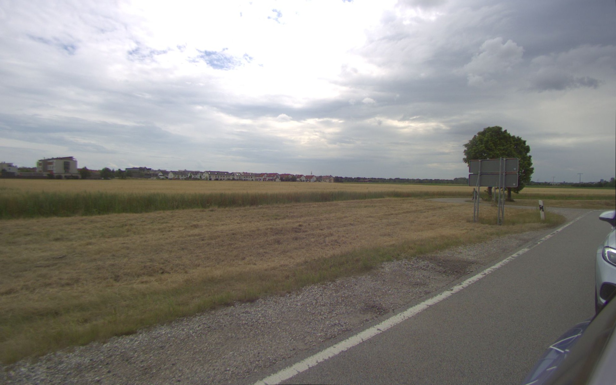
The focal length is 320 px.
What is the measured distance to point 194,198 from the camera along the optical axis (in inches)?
746

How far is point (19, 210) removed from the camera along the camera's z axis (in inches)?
506

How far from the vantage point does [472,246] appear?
26.6 feet

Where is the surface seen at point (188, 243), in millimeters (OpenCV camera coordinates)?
(-2998, 1375, 8239)

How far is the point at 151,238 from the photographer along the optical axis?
9.01m

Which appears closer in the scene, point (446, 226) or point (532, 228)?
point (532, 228)

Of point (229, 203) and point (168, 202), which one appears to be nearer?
point (168, 202)

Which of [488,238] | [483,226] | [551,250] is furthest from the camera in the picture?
[483,226]

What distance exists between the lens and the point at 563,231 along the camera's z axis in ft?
35.3

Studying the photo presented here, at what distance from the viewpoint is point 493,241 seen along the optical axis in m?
8.87

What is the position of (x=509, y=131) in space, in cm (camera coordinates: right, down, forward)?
(2296, -621, 3565)

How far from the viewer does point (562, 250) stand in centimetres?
753

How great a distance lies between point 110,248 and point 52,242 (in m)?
2.10

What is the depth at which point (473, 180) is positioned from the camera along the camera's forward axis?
15.6 m

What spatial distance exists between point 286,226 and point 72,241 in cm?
642

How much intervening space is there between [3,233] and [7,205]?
4834mm

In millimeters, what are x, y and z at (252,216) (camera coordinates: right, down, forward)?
(-2373, 1223, 14829)

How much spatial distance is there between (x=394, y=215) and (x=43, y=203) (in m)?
16.3

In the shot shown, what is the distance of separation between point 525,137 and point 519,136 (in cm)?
200

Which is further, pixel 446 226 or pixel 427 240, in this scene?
pixel 446 226

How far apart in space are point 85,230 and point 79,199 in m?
6.53

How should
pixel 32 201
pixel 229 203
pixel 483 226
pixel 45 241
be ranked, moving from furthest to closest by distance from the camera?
pixel 229 203, pixel 32 201, pixel 483 226, pixel 45 241

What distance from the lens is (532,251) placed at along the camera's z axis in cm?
749
